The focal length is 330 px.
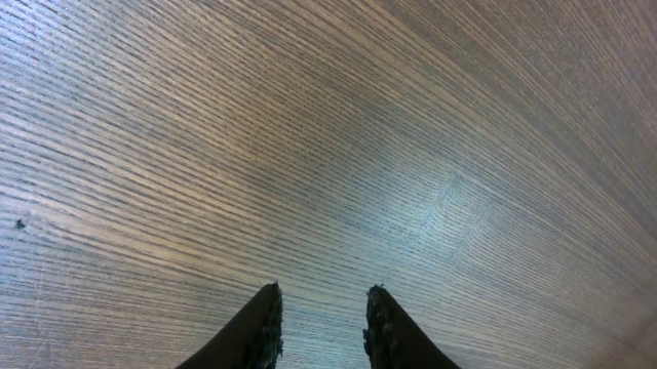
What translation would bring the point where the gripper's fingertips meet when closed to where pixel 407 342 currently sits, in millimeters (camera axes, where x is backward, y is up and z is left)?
(32, 4, -16)

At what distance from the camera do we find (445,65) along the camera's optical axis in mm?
161

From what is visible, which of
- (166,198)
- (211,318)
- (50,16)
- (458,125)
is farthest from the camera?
(458,125)

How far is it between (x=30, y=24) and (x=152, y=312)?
113 mm

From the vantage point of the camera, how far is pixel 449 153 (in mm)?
179

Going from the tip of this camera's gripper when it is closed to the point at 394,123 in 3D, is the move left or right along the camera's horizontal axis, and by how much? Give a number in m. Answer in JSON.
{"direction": "right", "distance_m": 0.032}

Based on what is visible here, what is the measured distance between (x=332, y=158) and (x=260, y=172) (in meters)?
0.033

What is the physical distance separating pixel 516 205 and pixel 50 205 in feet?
0.789

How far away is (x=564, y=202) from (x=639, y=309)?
0.729ft

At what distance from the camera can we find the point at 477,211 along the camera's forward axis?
0.202m

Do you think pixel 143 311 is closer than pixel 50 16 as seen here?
No

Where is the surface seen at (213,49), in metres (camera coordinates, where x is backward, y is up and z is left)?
(-0.121, 0.050, 0.043)

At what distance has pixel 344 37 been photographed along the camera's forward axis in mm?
138

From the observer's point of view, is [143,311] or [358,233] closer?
[143,311]

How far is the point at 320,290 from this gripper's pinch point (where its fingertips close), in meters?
0.082

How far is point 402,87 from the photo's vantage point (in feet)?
0.512

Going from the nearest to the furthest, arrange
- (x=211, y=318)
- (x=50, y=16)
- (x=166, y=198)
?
1. (x=50, y=16)
2. (x=166, y=198)
3. (x=211, y=318)

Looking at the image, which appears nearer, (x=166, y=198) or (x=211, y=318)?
(x=166, y=198)

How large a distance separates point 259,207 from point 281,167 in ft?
0.067

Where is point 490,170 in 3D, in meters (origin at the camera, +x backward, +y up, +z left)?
(-0.195, 0.009, -0.094)

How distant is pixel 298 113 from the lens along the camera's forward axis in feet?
0.461

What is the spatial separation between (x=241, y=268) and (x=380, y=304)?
0.290 ft

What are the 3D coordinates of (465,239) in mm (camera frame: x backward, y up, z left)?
(-205, -33, -84)

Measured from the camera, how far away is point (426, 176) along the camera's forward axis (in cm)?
17.8

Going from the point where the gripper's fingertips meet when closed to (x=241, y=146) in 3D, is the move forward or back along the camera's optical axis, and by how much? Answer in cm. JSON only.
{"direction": "forward", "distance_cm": 4.1}

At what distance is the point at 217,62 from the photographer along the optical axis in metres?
0.123

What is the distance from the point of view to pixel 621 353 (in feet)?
1.188
